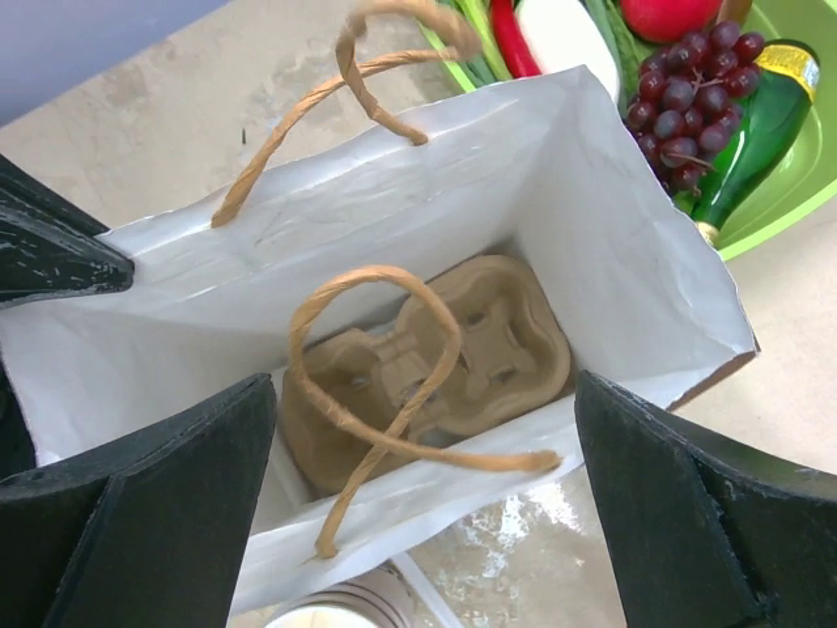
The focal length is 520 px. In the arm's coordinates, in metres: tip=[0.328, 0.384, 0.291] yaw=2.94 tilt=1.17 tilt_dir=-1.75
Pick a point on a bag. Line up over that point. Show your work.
Bag: pixel (230, 293)
Spot straight below the gripper: (440, 439)
Offset right in the picture ≈ -0.088 m
Offset up in the picture ≈ 0.050 m
Picture right, in the arm's axes = (cos(yaw), sin(yaw)) = (cos(2.94), sin(2.94)) = (-0.980, 0.200)
Picture up, in the arm's axes = (-sin(yaw), cos(yaw)) = (-0.200, -0.980)
Move = offset right × picture right + offset up × picture up = -0.088 × (-0.980, 0.200) + 0.050 × (-0.200, -0.980) = (0.076, -0.067) m
New position = tip + move = (0.328, 0.384) + (0.076, -0.067) = (0.404, 0.317) m
Distance to move = √(0.076² + (-0.067)²) = 0.101 m
Lined up already (within 0.02 m)? 0.101 ≥ 0.02, so no
